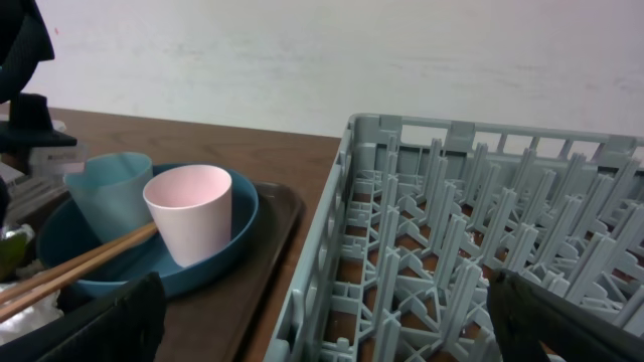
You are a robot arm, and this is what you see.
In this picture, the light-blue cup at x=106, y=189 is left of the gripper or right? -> left
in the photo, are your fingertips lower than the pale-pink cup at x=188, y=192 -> yes
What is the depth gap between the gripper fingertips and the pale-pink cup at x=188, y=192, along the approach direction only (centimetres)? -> 21.7 centimetres
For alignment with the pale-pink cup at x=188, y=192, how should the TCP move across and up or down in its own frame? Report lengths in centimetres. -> left: 13.1 centimetres, then down: 7.5 centimetres
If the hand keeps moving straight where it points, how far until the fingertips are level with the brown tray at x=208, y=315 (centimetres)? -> 13.6 centimetres
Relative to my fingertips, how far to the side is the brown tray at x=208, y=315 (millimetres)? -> left: 97 millimetres
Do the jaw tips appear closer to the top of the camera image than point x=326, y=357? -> yes
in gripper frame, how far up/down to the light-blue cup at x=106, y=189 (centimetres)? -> down: 5.6 centimetres
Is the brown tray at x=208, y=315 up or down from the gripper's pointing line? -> down
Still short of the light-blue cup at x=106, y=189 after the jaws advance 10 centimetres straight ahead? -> yes
